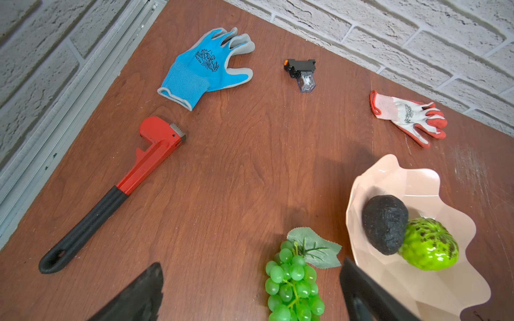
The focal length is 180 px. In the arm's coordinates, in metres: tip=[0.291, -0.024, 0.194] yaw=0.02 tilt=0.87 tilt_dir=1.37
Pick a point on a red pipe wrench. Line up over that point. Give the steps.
Red pipe wrench: at (163, 135)
Going straight down, the gripper lands at: (221, 249)
Gap right in the picture ≈ -0.101 m
Gap up in the picture ≈ 0.152 m
Picture right, in the arm's axes = (cos(yaw), sin(yaw)) = (cos(0.02), sin(0.02)) = (1.000, 0.020)
Picture up, in the arm's axes = (-sin(yaw), cos(yaw)) = (-0.020, 1.000)
Move = gap right · picture right + gap up · picture up = -0.101 · (1.000, 0.020) + 0.152 · (-0.020, 1.000) = (-0.104, 0.150) m
New position = tip + move = (0.291, -0.024) + (-0.104, 0.150) = (0.187, 0.126) m
Length of the move = √((-0.104)² + 0.150²) = 0.183 m
Lined up to begin with (within 0.02 m)? 0.183 ≥ 0.02, so no
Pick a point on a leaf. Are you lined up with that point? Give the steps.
Leaf: at (320, 251)
Going straight down, the gripper lands at: (221, 249)
Gap right in the picture ≈ 0.135 m
Gap up in the picture ≈ -0.002 m
Picture right, in the arm's axes = (cos(yaw), sin(yaw)) = (cos(0.02), sin(0.02)) = (1.000, 0.020)
Picture up, in the arm's axes = (-sin(yaw), cos(yaw)) = (-0.020, 1.000)
Move = gap right · picture right + gap up · picture up = 0.135 · (1.000, 0.020) + (-0.002) · (-0.020, 1.000) = (0.135, 0.001) m
New position = tip + move = (0.291, -0.024) + (0.135, 0.001) = (0.426, -0.023) m
Length of the move = √(0.135² + 0.001²) = 0.135 m
Lined up (within 0.02 m)? 0.135 ≥ 0.02, so no
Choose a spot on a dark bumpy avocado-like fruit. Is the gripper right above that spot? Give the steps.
Dark bumpy avocado-like fruit: at (384, 212)
Going straight down, the gripper lands at: (221, 249)
Gap right in the picture ≈ 0.252 m
Gap up in the picture ≈ 0.052 m
Picture right, in the arm's axes = (cos(yaw), sin(yaw)) = (cos(0.02), sin(0.02)) = (1.000, 0.020)
Picture up, in the arm's axes = (-sin(yaw), cos(yaw)) = (-0.020, 1.000)
Move = gap right · picture right + gap up · picture up = 0.252 · (1.000, 0.020) + 0.052 · (-0.020, 1.000) = (0.251, 0.057) m
New position = tip + move = (0.291, -0.024) + (0.251, 0.057) = (0.542, 0.033) m
Length of the move = √(0.251² + 0.057²) = 0.257 m
Lined up (within 0.02 m)? 0.257 ≥ 0.02, so no
